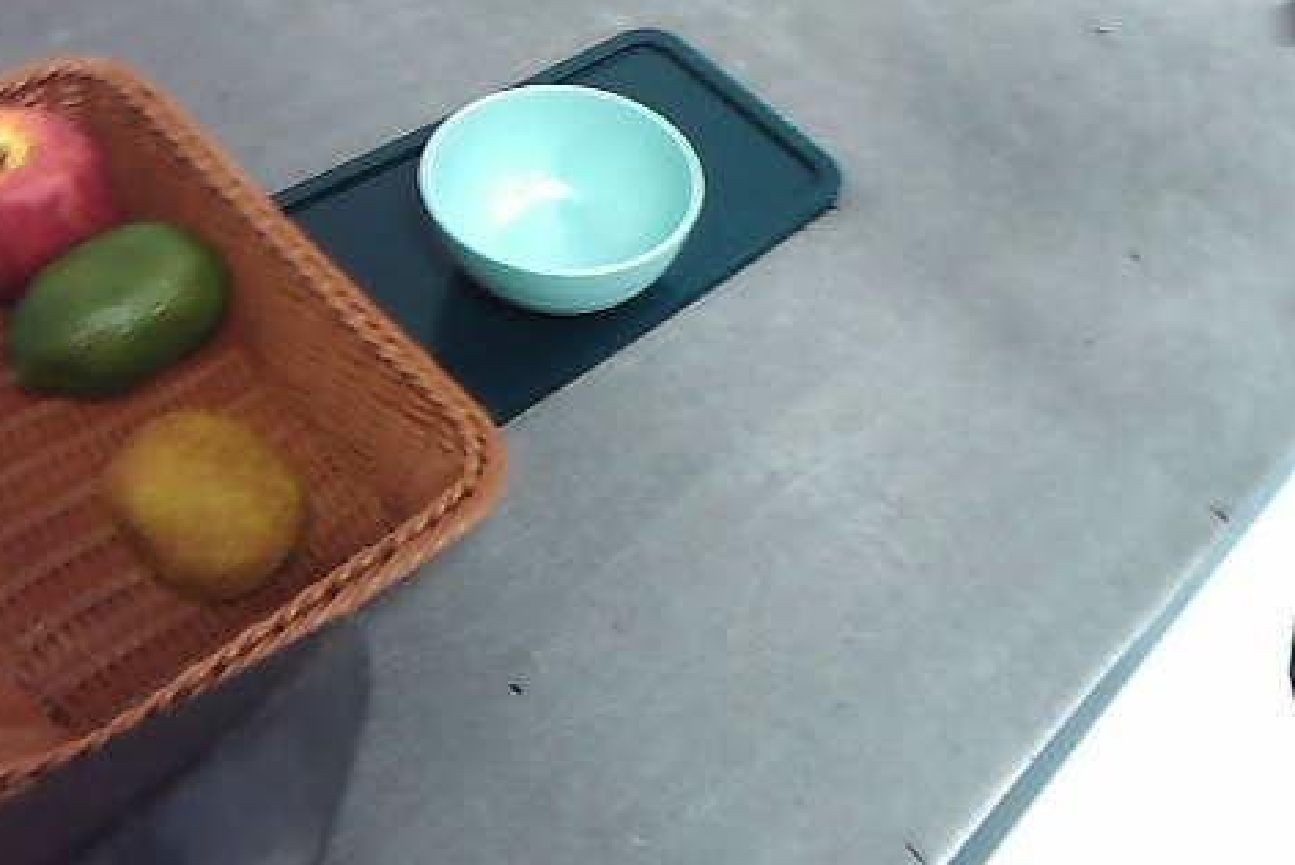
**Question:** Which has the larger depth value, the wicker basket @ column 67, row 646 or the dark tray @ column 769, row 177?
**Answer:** The dark tray

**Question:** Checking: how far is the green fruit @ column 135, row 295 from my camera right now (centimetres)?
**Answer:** 47.2 centimetres

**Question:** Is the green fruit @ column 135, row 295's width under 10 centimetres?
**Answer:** Yes

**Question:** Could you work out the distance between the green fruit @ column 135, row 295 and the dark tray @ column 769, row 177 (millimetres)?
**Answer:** 304 millimetres

